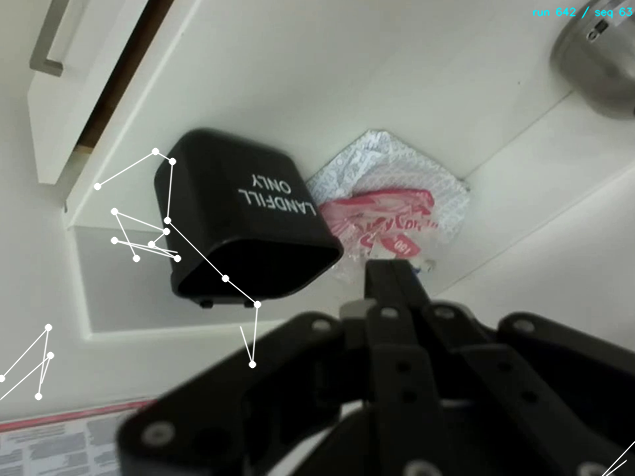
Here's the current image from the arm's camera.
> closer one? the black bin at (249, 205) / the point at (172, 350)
the black bin at (249, 205)
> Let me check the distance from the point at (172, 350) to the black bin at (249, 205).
251 millimeters
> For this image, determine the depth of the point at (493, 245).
876 millimeters
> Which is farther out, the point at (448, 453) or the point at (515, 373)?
the point at (515, 373)
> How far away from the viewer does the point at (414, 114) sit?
678 millimeters
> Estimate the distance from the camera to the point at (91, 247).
612 millimeters
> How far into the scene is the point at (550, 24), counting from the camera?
631 millimeters
